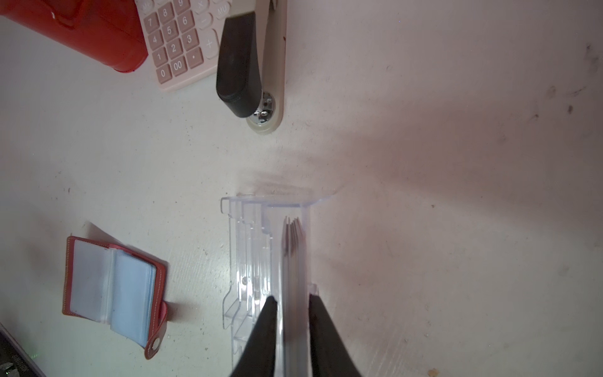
the card holder width (cm) ... 10.7
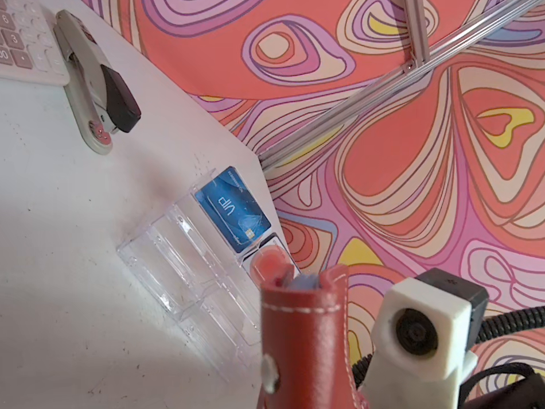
the stapler at 98,94 width (cm) ... 5.8
